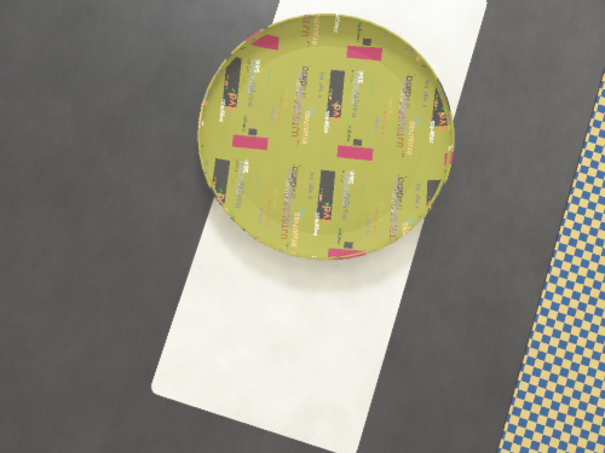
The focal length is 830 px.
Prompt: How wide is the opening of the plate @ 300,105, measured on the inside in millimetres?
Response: 243 mm.

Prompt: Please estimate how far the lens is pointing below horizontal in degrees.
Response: 79°.

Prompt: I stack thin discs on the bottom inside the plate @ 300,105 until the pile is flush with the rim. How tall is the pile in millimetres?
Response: 17 mm.

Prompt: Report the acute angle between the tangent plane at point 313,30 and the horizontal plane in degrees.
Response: 23°.

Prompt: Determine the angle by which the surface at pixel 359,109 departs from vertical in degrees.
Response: 90°.

